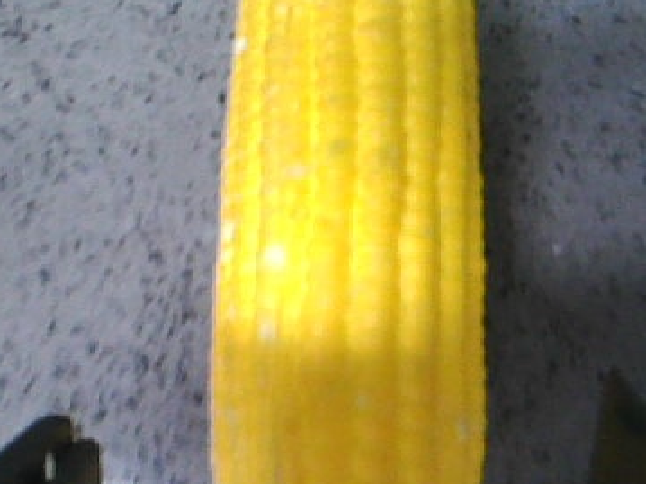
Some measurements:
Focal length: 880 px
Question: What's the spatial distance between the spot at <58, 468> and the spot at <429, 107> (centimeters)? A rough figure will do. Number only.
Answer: 9

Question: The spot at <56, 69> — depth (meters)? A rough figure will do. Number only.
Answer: 0.20

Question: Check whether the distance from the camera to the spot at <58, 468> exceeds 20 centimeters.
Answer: No

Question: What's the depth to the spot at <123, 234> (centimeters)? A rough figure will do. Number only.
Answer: 20

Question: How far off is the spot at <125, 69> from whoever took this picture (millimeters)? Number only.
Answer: 202

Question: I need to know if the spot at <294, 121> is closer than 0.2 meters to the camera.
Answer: Yes

